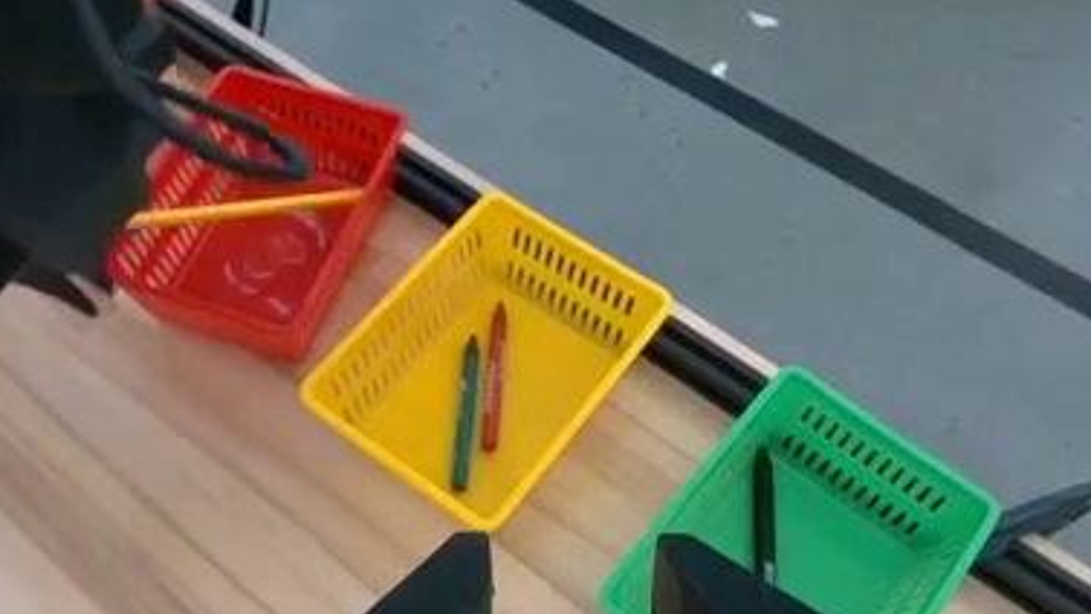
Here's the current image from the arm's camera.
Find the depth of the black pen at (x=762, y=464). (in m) 0.472
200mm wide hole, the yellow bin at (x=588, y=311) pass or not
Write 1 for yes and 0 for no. 1
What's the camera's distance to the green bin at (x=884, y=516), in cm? 45.5
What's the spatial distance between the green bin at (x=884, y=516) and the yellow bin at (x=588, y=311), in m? 0.179
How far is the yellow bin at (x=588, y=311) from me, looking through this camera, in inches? 19.6
